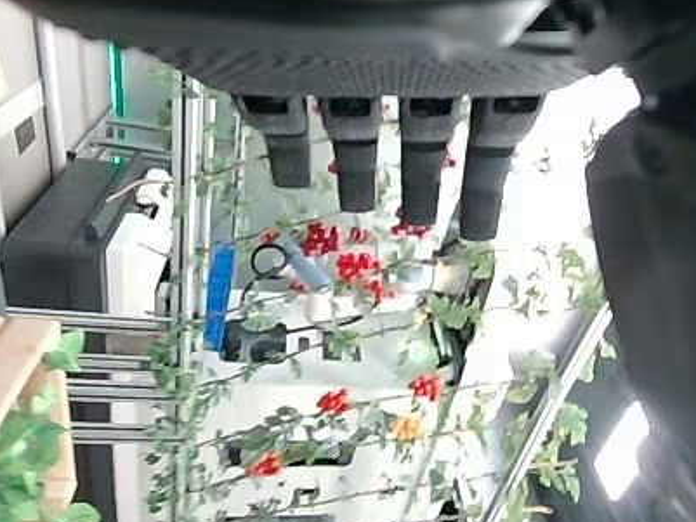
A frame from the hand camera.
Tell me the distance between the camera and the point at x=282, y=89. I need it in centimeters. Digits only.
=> 8.5
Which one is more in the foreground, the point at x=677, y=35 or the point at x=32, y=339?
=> point at x=677, y=35
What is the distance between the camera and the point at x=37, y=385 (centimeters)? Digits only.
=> 78.4
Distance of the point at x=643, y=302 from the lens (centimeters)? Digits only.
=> 8.4
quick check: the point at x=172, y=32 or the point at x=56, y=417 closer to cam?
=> point at x=172, y=32
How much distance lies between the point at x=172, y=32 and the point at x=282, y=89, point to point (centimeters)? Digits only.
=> 2.6
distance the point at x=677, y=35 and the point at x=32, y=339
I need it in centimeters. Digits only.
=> 83.5
